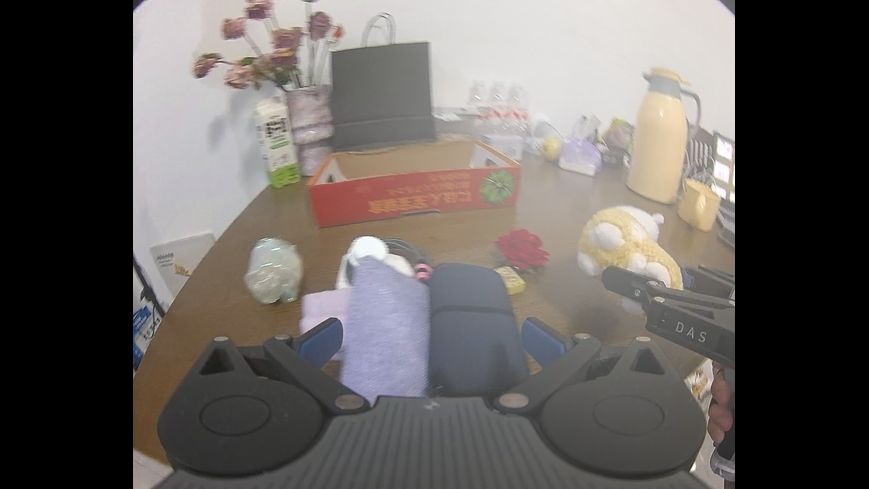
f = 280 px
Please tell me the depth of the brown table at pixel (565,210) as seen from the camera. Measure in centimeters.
44.2
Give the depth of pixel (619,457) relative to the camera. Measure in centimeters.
3.4
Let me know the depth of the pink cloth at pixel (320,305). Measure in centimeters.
21.2
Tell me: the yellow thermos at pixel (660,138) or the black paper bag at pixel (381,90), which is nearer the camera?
yellow thermos
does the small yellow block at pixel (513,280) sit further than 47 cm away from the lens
Nope
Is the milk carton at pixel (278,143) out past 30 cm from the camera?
Yep
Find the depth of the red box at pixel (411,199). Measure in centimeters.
41.4
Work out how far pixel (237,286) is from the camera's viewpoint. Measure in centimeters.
29.7
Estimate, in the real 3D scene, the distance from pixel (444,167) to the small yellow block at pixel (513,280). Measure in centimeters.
41.8
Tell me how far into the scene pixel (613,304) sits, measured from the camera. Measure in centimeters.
24.8
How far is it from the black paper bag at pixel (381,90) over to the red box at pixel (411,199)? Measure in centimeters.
38.7
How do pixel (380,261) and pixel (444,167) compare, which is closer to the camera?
pixel (380,261)
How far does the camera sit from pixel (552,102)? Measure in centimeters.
77.9
